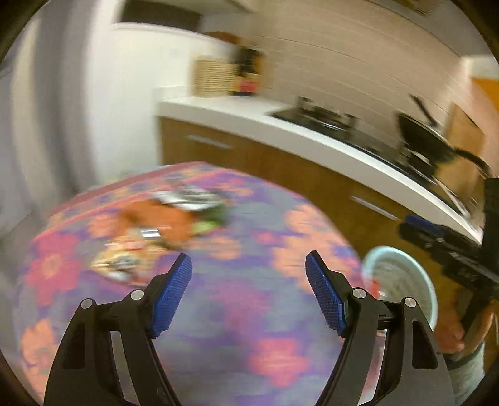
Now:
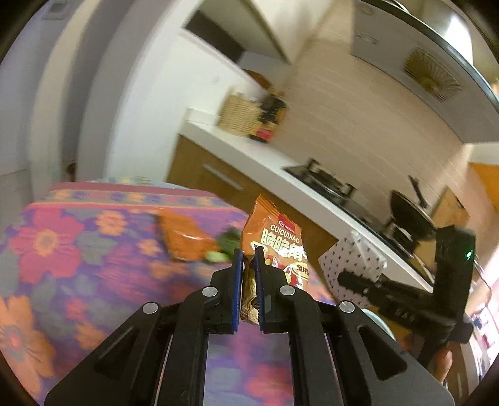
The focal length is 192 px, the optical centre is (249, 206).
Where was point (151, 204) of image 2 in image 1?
[136, 193]
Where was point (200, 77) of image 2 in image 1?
[156, 56]
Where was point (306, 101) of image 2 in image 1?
[281, 44]
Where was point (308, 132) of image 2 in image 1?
[293, 72]
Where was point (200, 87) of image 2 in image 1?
[161, 65]
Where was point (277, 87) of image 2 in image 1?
[246, 38]
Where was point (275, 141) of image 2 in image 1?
[261, 91]
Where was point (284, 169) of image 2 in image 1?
[273, 115]
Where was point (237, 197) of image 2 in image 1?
[229, 157]
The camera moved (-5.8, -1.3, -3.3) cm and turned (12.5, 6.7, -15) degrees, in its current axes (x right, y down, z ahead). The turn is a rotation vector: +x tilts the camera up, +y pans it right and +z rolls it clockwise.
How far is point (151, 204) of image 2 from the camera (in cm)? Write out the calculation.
Same point in image 1: (136, 193)
Lens distortion: too large to triangulate
Estimated depth ≈ 31.9 cm
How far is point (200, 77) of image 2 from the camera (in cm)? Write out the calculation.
Same point in image 1: (156, 56)
Lens distortion: too large to triangulate
Estimated depth ≈ 48.5 cm
